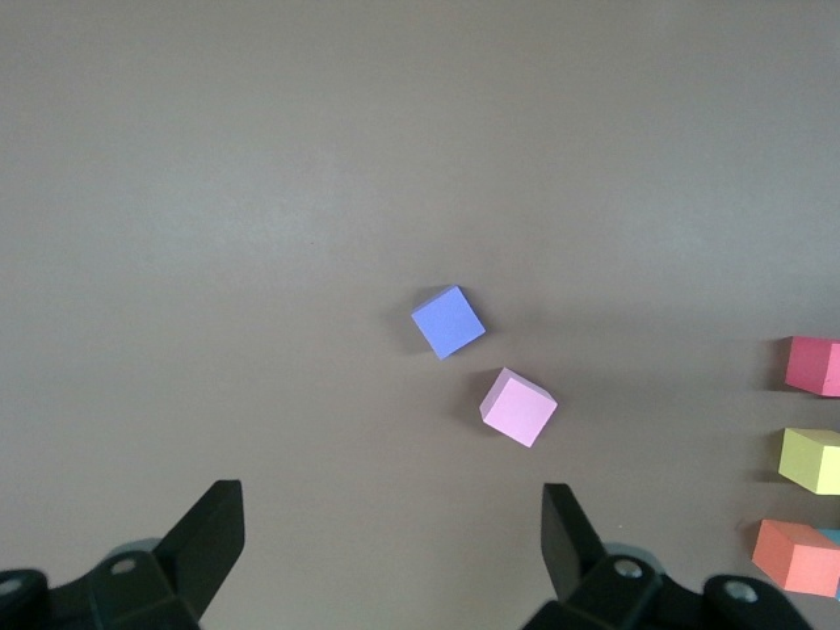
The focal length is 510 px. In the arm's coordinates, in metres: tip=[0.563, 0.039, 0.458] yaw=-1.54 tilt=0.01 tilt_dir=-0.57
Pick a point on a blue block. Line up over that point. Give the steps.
Blue block: pixel (448, 322)
Going straight down, the gripper lands at: (413, 342)
Offset right in the picture ≈ 0.039 m
Offset up in the picture ≈ 0.030 m
Picture right, in the arm's axes = (cos(yaw), sin(yaw)) = (cos(-1.54), sin(-1.54)) = (0.031, -1.000)
Picture up, in the arm's axes = (-sin(yaw), cos(yaw)) = (1.000, 0.031)
Move = offset right × picture right + offset up × picture up = 0.039 × (0.031, -1.000) + 0.030 × (1.000, 0.031) = (0.031, -0.038) m
New position = tip + move = (0.563, 0.039) + (0.031, -0.038) = (0.594, 0.001) m
Length of the move = √(0.031² + (-0.038)²) = 0.049 m
Lined up before moving (within 0.02 m)? 0.049 ≥ 0.02, so no
